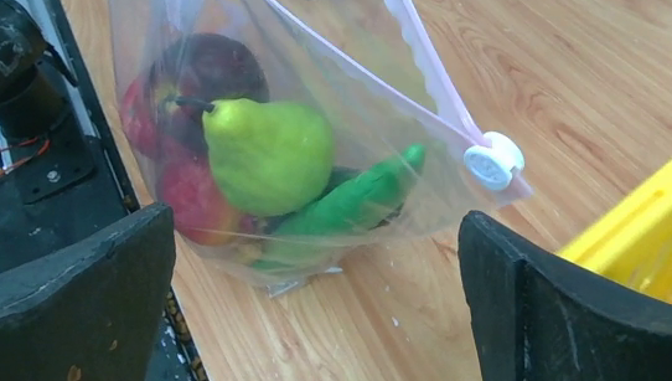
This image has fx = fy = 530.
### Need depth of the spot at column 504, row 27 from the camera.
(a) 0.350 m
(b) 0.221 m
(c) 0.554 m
c

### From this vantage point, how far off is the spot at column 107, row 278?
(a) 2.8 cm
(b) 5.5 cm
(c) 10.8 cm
c

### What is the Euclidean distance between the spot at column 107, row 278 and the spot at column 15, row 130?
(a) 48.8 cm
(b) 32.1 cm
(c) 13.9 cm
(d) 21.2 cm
a

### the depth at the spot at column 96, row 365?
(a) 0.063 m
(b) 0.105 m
b

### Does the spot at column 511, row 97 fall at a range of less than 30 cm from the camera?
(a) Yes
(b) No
b

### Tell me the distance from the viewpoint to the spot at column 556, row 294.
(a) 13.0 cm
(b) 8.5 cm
b

